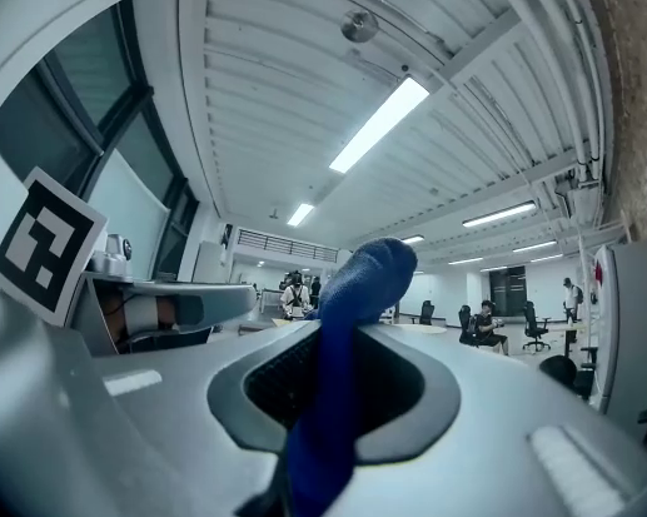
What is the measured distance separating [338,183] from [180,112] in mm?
1950

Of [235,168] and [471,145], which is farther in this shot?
[235,168]

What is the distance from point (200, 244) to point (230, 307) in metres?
3.73

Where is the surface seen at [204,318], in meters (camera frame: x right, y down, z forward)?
(-0.082, 0.043, 0.120)

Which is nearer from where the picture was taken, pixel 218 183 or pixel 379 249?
pixel 379 249

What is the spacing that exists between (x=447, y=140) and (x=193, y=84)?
8.183 feet

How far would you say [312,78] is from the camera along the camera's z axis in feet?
3.51

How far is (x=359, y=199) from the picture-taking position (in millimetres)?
3036

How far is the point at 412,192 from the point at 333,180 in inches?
48.76

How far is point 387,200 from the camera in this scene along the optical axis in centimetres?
293.9

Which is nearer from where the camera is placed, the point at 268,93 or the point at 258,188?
the point at 268,93

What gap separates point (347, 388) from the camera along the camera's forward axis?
0.10 m

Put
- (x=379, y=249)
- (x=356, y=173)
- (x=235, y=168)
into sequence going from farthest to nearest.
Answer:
(x=235, y=168), (x=356, y=173), (x=379, y=249)

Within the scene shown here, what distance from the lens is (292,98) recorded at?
128.0cm

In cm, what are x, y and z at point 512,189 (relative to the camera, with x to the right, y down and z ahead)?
(250.4, -81.9, 166.4)

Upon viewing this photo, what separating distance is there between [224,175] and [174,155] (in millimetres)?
923

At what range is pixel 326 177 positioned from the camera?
2.49 metres

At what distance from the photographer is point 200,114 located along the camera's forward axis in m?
1.41

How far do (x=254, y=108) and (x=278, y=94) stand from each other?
32.1 centimetres

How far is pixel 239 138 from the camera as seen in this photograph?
185.5cm

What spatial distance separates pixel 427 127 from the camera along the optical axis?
4.423 ft

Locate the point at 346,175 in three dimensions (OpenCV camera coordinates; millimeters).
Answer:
(267, -1006, 2125)

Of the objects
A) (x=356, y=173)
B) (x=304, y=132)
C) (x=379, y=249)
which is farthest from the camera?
(x=356, y=173)
